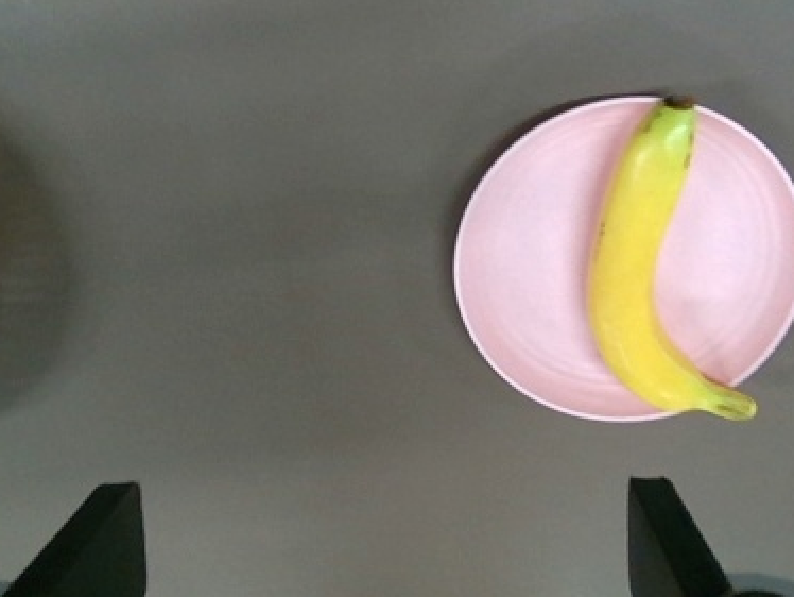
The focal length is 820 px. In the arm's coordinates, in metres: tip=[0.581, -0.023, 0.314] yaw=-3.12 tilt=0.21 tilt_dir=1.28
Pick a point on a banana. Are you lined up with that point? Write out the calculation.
Banana: at (635, 345)
Spot straight below the gripper: (450, 126)
Error right in the image: about 0.105 m
Error up in the image: about -0.117 m
Image right, in the arm's axes = (cos(yaw), sin(yaw)) = (cos(-3.12), sin(-3.12)) = (-1.000, -0.022)
Image up, in the arm's axes = (-sin(yaw), cos(yaw)) = (0.022, -1.000)
Move = error right * image right + error up * image up = 0.105 * (-1.000, -0.022) + (-0.117) * (0.022, -1.000) = (-0.108, 0.115) m
New position = tip + move = (0.581, -0.023) + (-0.108, 0.115) = (0.473, 0.092) m
Distance to move = sqrt((-0.108)^2 + 0.115^2) = 0.158 m
Lined up (within 0.02 m)? 0.158 >= 0.02, so no
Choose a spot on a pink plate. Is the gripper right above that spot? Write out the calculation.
Pink plate: at (735, 253)
Spot straight below the gripper: (450, 126)
Error right in the image: about 0.166 m
Error up in the image: about -0.075 m
Image right, in the arm's axes = (cos(yaw), sin(yaw)) = (cos(-3.12), sin(-3.12)) = (-1.000, -0.022)
Image up, in the arm's axes = (-sin(yaw), cos(yaw)) = (0.022, -1.000)
Move = error right * image right + error up * image up = 0.166 * (-1.000, -0.022) + (-0.075) * (0.022, -1.000) = (-0.168, 0.071) m
New position = tip + move = (0.581, -0.023) + (-0.168, 0.071) = (0.413, 0.048) m
Distance to move = sqrt((-0.168)^2 + 0.071^2) = 0.182 m
Lined up (within 0.02 m)? 0.182 >= 0.02, so no
